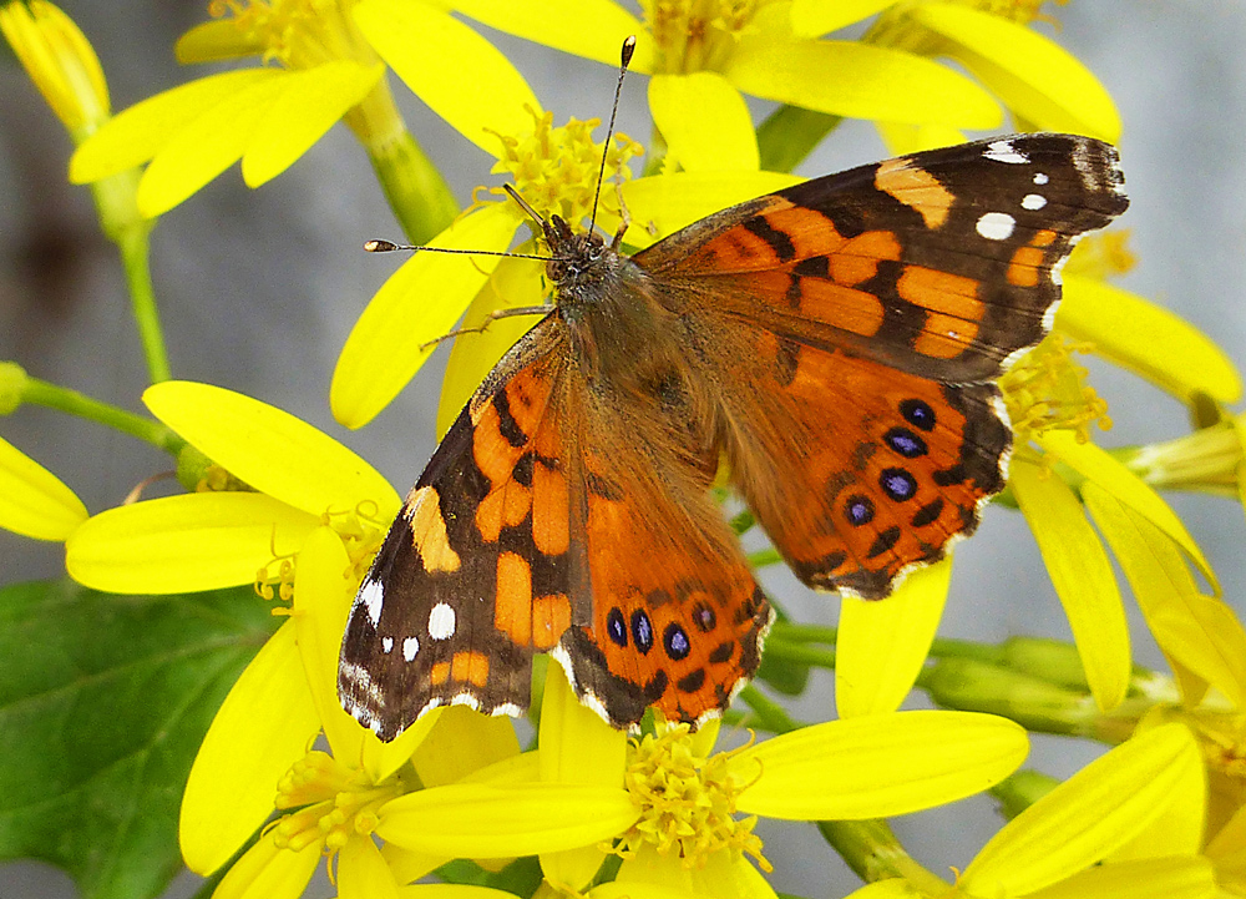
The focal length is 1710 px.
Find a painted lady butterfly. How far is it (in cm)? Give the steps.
Position in the image: (750, 384)
Edges: (345, 702), (1112, 160)
Size in pixels = √((1112 − 345)² + (702 − 160)²) = 939 px
Real size ≈ 5.4 cm
Distance from the camera = focal length × real size ÷ size in pixels = 1710 × 5.4 ÷ 939 = 9.8 cm
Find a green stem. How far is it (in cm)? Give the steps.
Position in the image: (133, 261)
Edges: (114, 176), (161, 380)
Size in pixels = √((161 − 114)² + (380 − 176)²) = 209 px
Real size ≈ 1.5 cm
Distance from the camera = focal length × real size ÷ size in pixels = 1710 × 1.5 ÷ 209 = 12.3 cm
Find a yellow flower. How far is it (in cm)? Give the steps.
Position in the image: (1094, 469)
Edges: (1098, 701), (1102, 248)
Size in pixels = √((1102 − 1098)² + (701 − 248)²) = 453 px
Real size ≈ 2.9 cm
Distance from the camera = focal length × real size ÷ size in pixels = 1710 × 2.9 ÷ 453 = 10.9 cm
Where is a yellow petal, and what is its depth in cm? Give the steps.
Position in the image: (879, 764)
Edges: (741, 782), (1028, 745)
Size in pixels = √((1028 − 741)² + (782 − 745)²) = 289 px
Real size ≈ 1.6 cm
Distance from the camera = focal length × real size ÷ size in pixels = 1710 × 1.6 ÷ 289 = 9.5 cm
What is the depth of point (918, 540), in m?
0.100
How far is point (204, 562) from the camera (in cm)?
10.3
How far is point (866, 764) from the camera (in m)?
0.097
